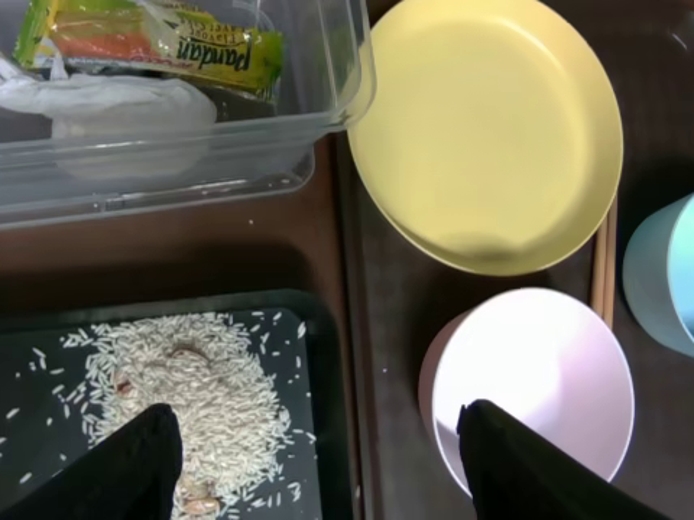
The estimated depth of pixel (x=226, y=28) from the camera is 25.8 centimetres.
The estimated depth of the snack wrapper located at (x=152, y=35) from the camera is 25.0 centimetres.
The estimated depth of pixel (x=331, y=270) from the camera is 27.8 centimetres.
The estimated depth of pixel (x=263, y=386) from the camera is 25.9 centimetres.
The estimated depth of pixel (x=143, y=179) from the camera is 24.3 centimetres.
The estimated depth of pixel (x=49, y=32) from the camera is 22.8 centimetres.
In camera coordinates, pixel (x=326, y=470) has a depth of 26.4 centimetres.
